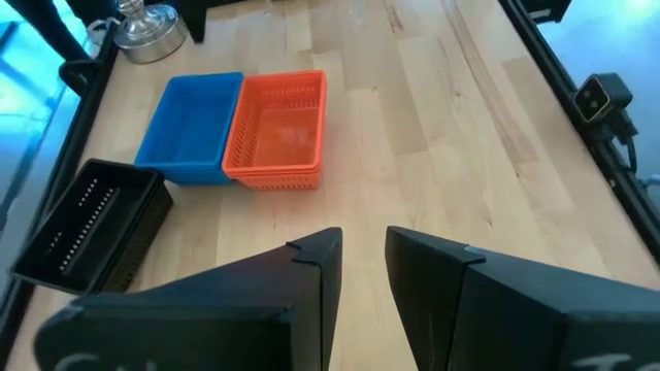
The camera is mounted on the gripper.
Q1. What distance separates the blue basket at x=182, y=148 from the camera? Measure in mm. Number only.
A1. 491

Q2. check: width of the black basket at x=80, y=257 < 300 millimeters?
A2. Yes.

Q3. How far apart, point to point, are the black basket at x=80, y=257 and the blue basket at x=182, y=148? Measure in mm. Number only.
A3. 189

